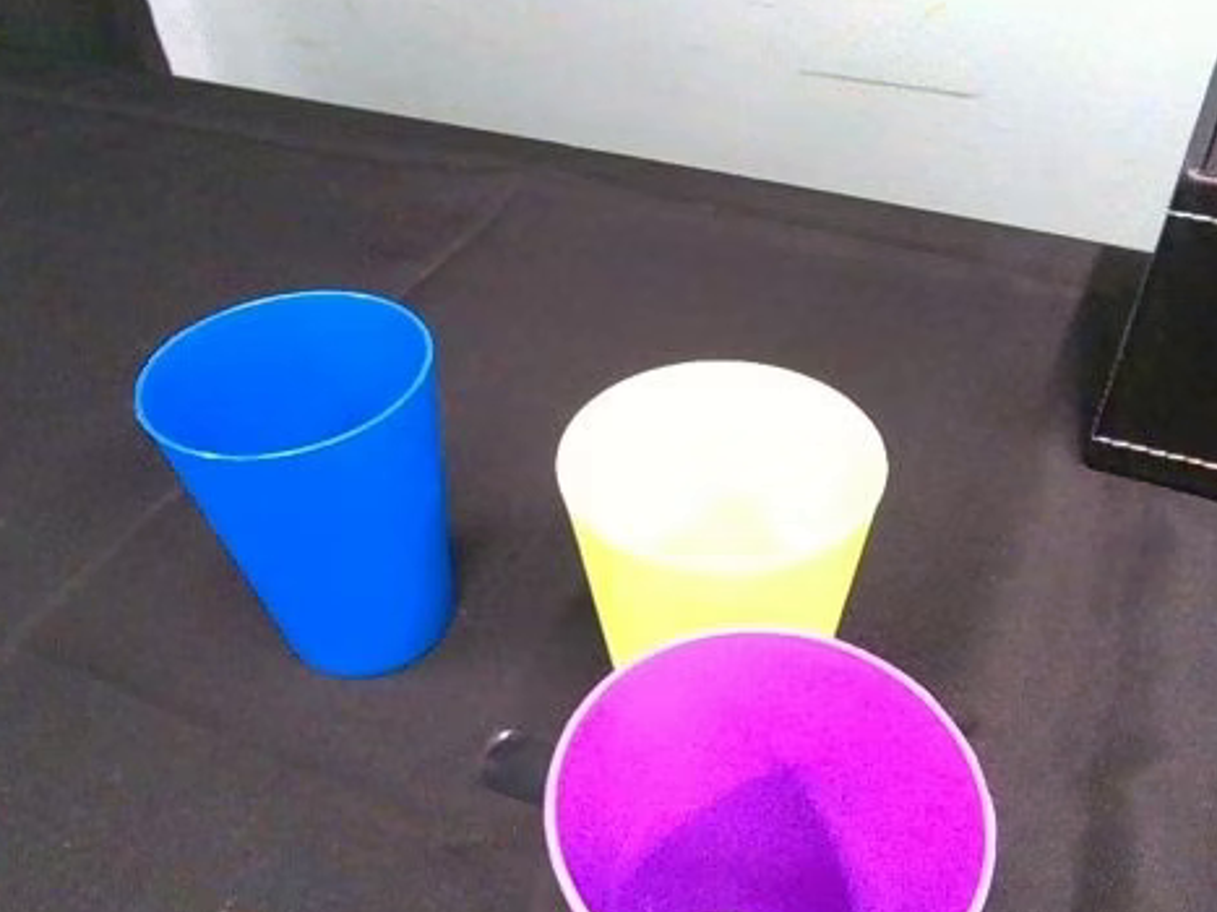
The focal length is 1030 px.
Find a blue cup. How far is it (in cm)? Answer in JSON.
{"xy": [303, 478], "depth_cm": 21.1}
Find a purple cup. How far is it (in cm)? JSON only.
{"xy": [775, 869], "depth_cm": 19.0}
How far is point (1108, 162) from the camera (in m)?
0.643
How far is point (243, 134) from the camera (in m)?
0.515
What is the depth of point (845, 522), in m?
0.202
